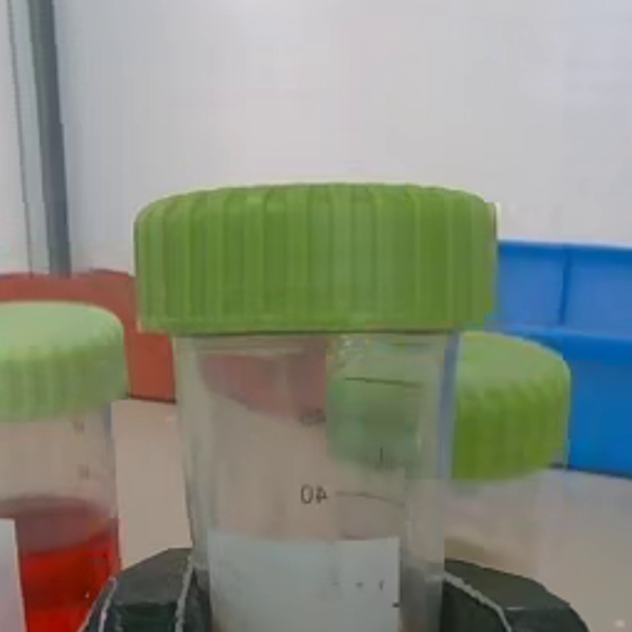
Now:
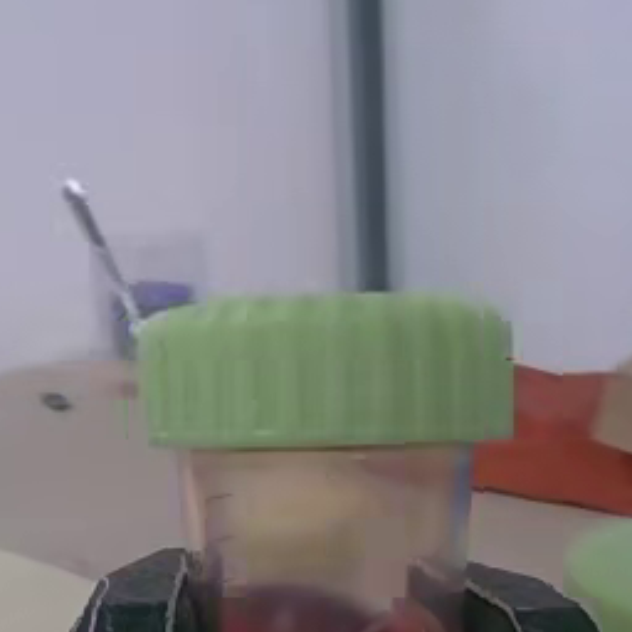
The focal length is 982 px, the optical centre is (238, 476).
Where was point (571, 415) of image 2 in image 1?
hidden
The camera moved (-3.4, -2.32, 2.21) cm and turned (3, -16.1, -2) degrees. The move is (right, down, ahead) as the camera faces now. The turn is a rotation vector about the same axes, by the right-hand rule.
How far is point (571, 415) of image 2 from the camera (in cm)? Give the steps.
In image 1: hidden, so can't triangulate
Depth by eye ≈ 47.2 cm
